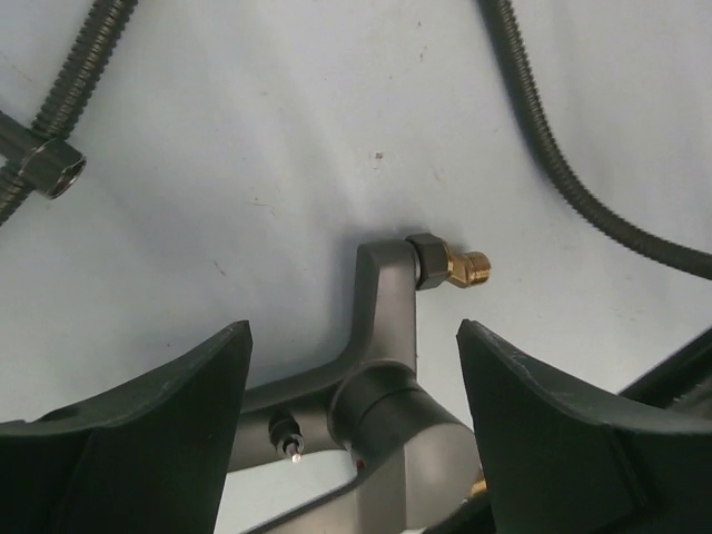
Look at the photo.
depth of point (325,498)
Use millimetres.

It's 153 millimetres away.

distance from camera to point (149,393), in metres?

Maybe 0.09 metres.

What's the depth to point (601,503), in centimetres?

6 centimetres.

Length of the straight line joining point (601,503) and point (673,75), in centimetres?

Estimated: 33 centimetres.

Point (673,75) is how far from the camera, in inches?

It's 11 inches away.

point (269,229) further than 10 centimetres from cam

Yes.

